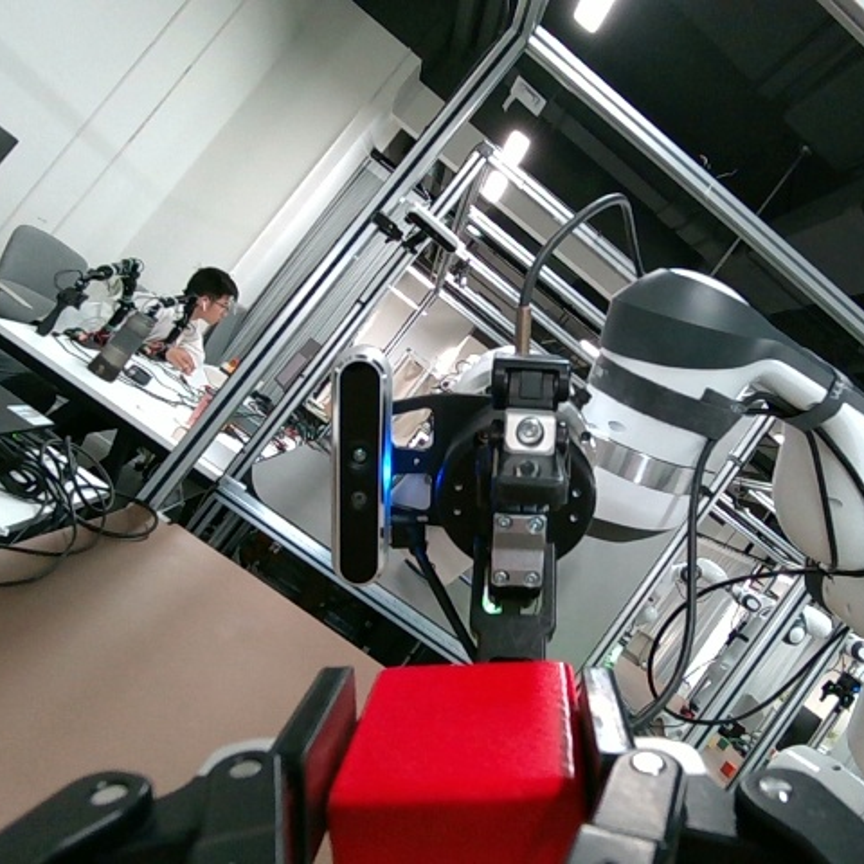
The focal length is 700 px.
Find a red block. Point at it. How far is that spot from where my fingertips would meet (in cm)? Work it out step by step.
Where the fingertips would meet: at (464, 703), depth ≈ 16.4 cm
Red block: at (459, 769), depth ≈ 13.3 cm
Ahead = object depth - fingertip depth = 13.3 - 16.4 = -3.1 cm
Right of the fingertips ≈ 0.1 cm
Down from the fingertips ≈ 0.1 cm
Straight-line distance = sqrt(ahead^2 + right^2 + down^2) = sqrt((-3.1)^2 + 0.1^2 + 0.1^2) = 3.1 cm
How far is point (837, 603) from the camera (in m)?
0.643
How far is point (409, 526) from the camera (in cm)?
35.5
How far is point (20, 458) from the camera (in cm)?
96.7
